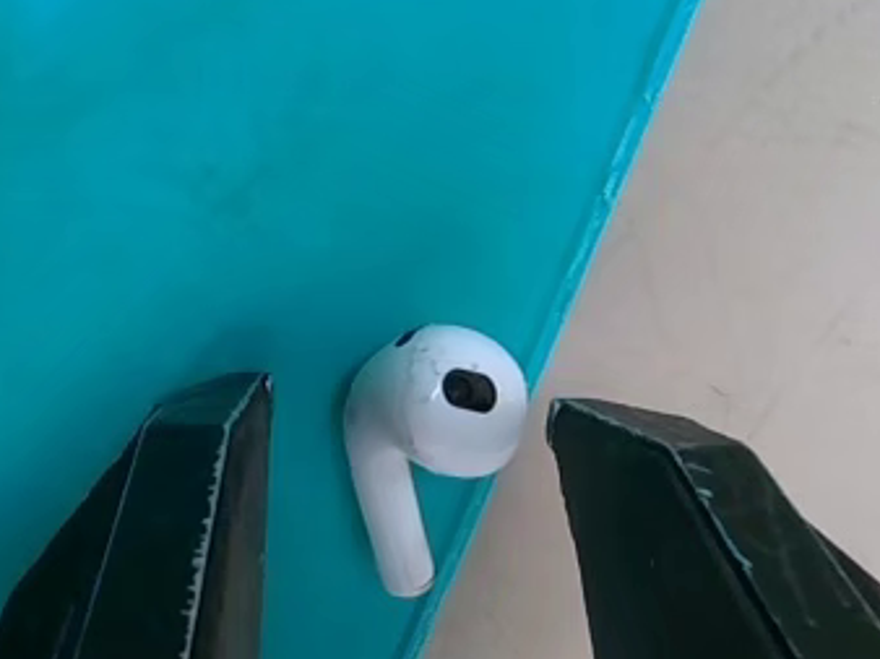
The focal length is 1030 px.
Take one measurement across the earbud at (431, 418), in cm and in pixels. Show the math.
True size ≈ 2.5 cm
Endpoints: (364, 526), (485, 334)
Apparent size = √((485 - 364)² + (526 - 334)²) = 227 px
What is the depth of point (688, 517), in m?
0.07
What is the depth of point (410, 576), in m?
0.11
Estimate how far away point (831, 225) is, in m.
0.12
